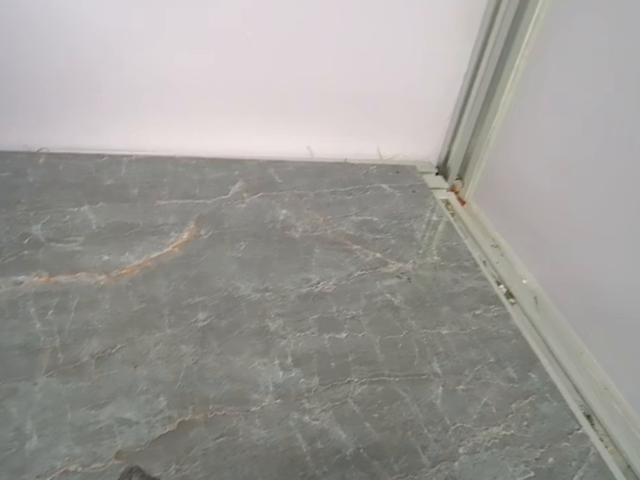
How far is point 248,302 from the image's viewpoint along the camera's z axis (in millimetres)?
286

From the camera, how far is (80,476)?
0.19 metres

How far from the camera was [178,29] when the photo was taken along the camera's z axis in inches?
15.18

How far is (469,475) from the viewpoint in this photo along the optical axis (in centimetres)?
21.9

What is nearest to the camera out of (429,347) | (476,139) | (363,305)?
(429,347)

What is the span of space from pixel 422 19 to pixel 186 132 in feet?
0.78

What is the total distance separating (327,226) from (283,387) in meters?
0.15

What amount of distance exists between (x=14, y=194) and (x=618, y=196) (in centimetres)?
43.8

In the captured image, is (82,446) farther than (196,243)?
No

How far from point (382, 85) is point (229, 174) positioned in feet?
0.57

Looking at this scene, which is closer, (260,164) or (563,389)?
(563,389)

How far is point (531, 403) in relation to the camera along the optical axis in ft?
0.84

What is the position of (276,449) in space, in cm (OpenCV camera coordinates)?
(-2.2, 9.6, 21.4)

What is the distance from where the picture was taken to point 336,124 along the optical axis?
0.46m

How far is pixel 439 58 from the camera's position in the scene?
1.462ft

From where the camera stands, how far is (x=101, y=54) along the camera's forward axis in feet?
1.26

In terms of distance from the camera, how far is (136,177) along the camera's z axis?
1.237 ft

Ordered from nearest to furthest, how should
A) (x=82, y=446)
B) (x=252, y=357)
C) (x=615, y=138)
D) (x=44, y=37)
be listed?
(x=82, y=446), (x=252, y=357), (x=615, y=138), (x=44, y=37)

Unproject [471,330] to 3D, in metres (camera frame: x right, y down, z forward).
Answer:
(0.098, 0.056, 0.294)

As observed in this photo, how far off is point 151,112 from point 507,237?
349 millimetres

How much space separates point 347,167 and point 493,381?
0.24 metres

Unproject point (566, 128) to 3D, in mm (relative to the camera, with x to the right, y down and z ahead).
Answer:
(191, -81, 365)

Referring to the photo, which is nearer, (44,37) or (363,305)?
(363,305)
